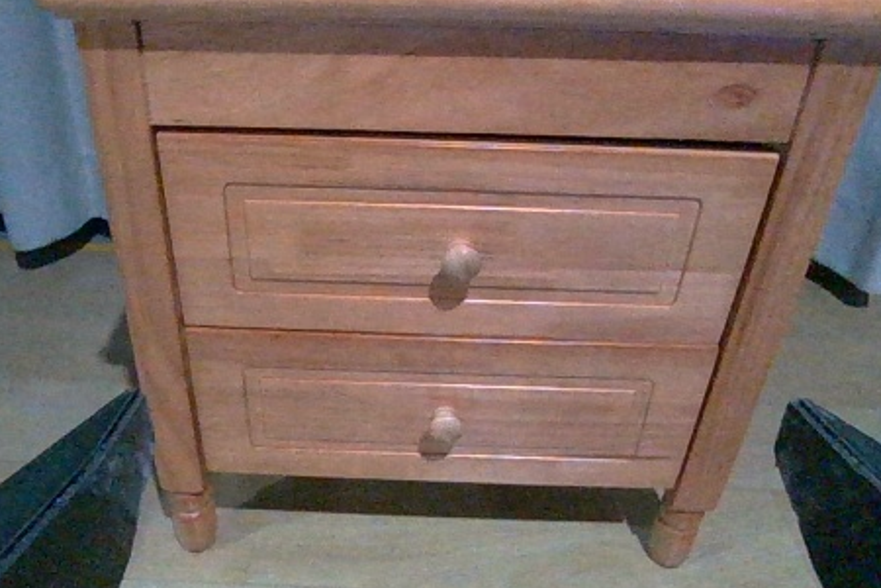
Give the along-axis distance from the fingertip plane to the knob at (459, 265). 34.6 cm
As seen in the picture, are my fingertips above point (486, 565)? yes
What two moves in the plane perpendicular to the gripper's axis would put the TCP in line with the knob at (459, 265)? right by 3.4 cm, down by 17.7 cm
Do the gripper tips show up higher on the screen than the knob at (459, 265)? no
